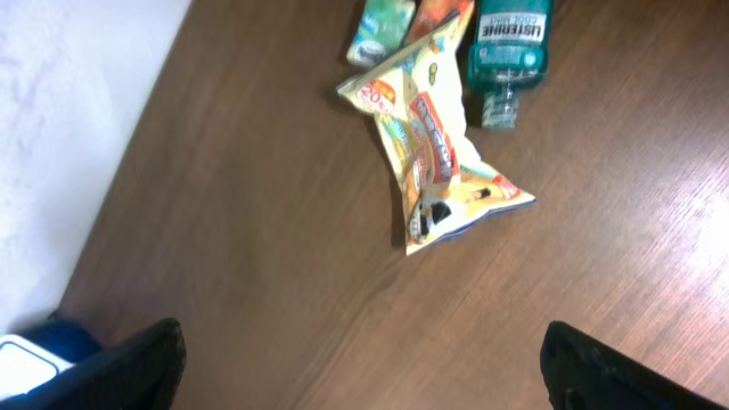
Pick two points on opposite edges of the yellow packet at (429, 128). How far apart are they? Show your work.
Physical size ≈ 18.3 cm
Edges: (396, 52), (471, 225)
Size in pixels = √((471 − 396)² + (225 − 52)²) = 189 px
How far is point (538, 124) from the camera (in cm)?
37.2
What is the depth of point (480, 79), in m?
0.358
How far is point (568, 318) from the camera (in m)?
0.370
